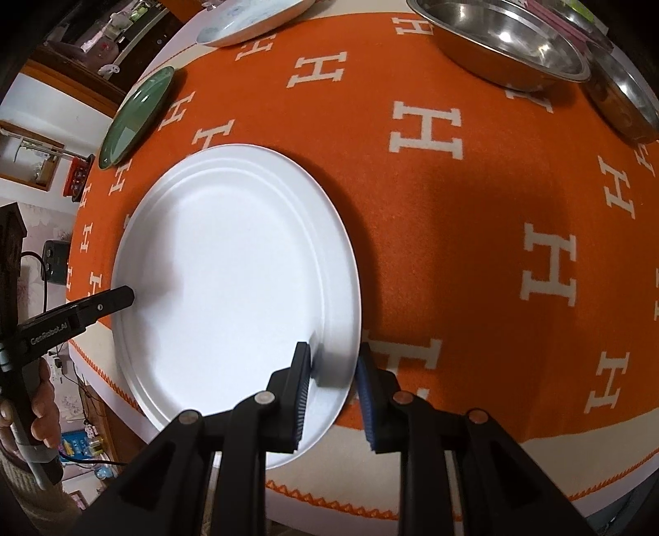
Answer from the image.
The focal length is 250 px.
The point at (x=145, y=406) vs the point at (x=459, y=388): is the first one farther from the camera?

yes

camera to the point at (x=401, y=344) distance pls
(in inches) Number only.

4.9

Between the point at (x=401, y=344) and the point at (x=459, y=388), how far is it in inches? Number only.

1.7

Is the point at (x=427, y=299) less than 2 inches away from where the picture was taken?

no

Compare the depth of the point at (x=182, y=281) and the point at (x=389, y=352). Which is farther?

point at (x=182, y=281)

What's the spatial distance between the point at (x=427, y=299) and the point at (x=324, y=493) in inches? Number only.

5.7

